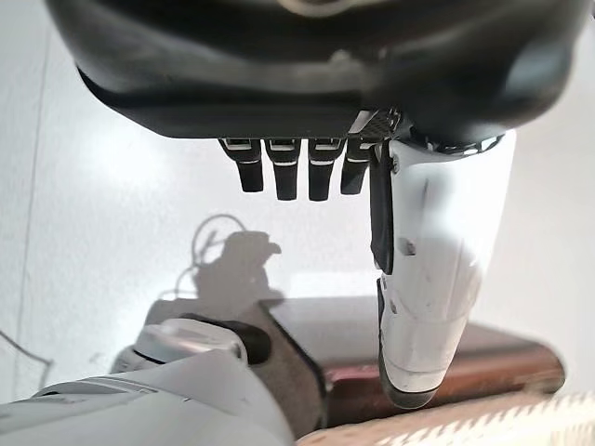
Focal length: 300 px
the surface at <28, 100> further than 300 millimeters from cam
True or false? True.
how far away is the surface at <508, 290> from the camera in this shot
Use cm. Estimated at 71.4 centimeters.
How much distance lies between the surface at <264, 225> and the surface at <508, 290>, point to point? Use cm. ~59.1 centimeters
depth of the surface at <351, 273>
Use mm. The surface at <351, 273> sits about 638 millimeters away.
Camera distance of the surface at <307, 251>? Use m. Roughly 0.621 meters.
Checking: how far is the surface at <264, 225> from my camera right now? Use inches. It's about 23.9 inches away.
